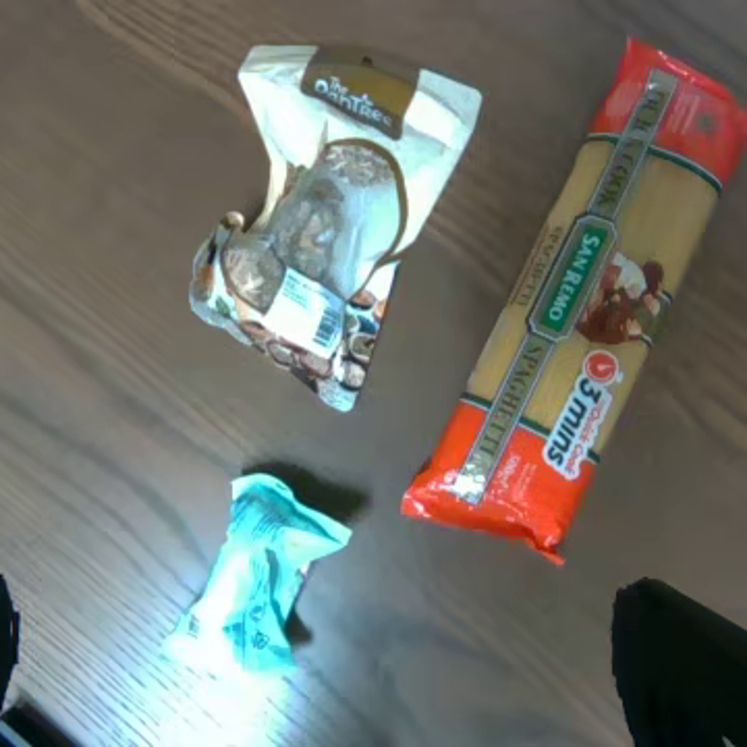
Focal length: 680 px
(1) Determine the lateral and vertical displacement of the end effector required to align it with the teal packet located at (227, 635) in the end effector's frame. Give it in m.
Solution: 0.047 m left, then 0.223 m down.
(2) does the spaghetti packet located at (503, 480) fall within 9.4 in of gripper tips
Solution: No.
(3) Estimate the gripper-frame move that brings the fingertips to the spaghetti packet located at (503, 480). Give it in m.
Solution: 0.108 m right, then 0.150 m down, then 0.246 m forward.
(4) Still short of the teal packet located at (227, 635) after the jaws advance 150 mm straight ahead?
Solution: Yes.
